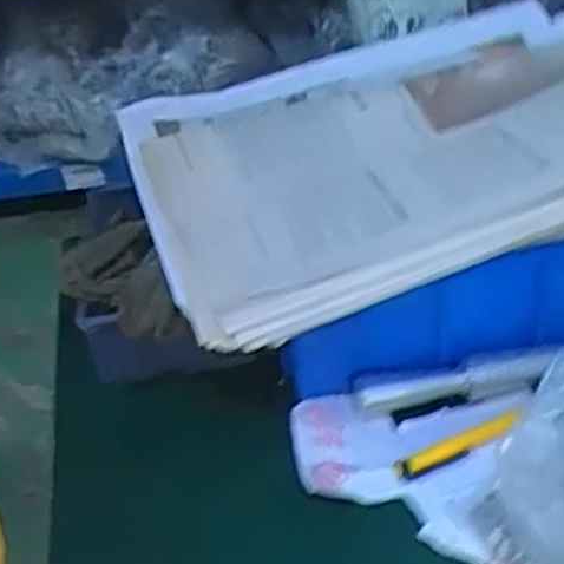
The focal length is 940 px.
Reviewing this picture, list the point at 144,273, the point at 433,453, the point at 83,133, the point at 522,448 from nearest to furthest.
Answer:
the point at 522,448, the point at 433,453, the point at 144,273, the point at 83,133

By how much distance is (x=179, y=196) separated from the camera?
0.533 meters

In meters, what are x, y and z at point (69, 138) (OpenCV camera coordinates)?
(-0.571, -0.385, 2.605)

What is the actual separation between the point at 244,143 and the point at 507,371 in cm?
20.4

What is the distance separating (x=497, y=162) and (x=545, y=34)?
0.575 feet

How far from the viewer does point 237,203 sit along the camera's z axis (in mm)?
509

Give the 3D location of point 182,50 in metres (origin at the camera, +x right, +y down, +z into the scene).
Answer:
(-0.252, -0.589, 2.447)

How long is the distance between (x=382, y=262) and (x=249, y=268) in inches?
2.68

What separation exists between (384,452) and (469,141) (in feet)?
0.581

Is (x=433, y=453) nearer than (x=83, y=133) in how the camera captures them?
Yes

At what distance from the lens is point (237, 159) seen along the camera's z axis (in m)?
0.553

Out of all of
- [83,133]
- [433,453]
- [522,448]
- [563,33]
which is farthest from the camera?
[83,133]

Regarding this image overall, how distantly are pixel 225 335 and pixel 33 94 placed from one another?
2.352 meters

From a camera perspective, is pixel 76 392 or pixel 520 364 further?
pixel 76 392

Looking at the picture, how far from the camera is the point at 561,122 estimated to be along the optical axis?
1.598 ft

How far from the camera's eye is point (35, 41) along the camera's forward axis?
2779mm

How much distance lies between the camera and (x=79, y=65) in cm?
280.7

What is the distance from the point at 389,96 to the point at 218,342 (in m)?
0.222

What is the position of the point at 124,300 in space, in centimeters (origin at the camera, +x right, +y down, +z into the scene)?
(-8.5, 1.0, 52.0)

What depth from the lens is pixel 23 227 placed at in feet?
8.366

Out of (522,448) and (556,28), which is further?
(556,28)

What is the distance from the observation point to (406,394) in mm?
500

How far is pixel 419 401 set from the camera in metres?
0.500
